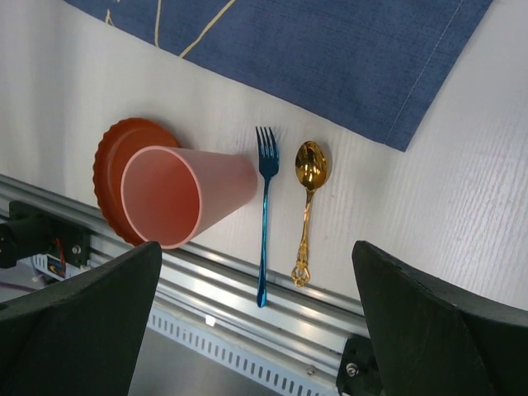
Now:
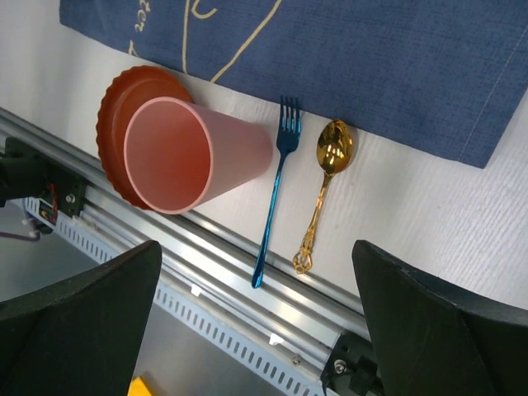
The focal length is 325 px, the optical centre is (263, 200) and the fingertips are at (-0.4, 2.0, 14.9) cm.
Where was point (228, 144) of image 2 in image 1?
[214, 178]
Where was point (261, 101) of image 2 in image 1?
[240, 133]
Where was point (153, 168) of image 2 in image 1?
[150, 209]
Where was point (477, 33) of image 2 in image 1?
[405, 32]
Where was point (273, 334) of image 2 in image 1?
[285, 349]
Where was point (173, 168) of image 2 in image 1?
[168, 207]
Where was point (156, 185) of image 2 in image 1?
[154, 224]
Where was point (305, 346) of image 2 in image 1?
[317, 356]
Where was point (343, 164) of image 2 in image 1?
[321, 180]
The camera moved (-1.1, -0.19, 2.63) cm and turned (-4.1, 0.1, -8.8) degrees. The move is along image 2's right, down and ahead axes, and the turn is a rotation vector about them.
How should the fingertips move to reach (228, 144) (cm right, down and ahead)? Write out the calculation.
Match in image 1: (214, 178)
Lens distortion: small
With the camera's turn undone = (214, 178) rotated by (4.1, -0.1, 8.8) degrees = (219, 147)
Disparity in x = 219 - 228 = -9 px, too small to triangulate
Depth ~ 24.0 cm
Right of the camera = (x - centre x) * depth / focal length = (228 - 263) * 24.0 / 325 = -2.6 cm
Down from the camera = (y - centre y) * depth / focal length = (144 - 200) * 24.0 / 325 = -4.1 cm
From the fingertips = (right, down, depth) - fingertips = (-2.6, -4.1, 24.0) - (-0.4, 2.0, 14.9) = (-2.2, -6.1, 9.1) cm
If I closed now, would that point be between the fingertips? no
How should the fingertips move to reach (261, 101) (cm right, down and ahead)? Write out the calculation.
Match in image 1: (240, 133)
Lens distortion: small
With the camera's turn undone = (240, 133) rotated by (4.1, -0.1, 8.8) degrees = (252, 106)
Disparity in x = 252 - 261 = -9 px, too small to triangulate
Depth ~ 33.2 cm
Right of the camera ~ -0.2 cm
Down from the camera ~ -10.3 cm
From the fingertips = (right, down, depth) - fingertips = (-0.2, -10.3, 33.2) - (-0.4, 2.0, 14.9) = (0.2, -12.3, 18.3) cm
If I closed now, would that point be between the fingertips? no
